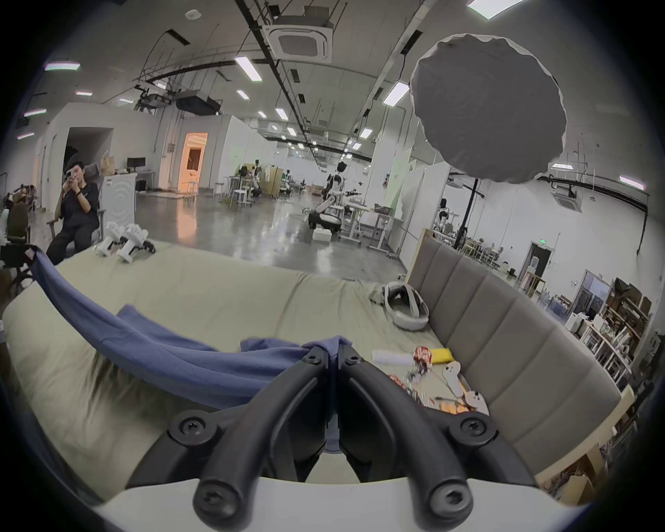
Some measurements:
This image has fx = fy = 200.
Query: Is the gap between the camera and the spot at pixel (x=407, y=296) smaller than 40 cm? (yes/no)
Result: no
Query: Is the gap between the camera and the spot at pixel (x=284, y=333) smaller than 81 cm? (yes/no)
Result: yes
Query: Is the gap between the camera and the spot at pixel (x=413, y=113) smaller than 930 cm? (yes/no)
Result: yes
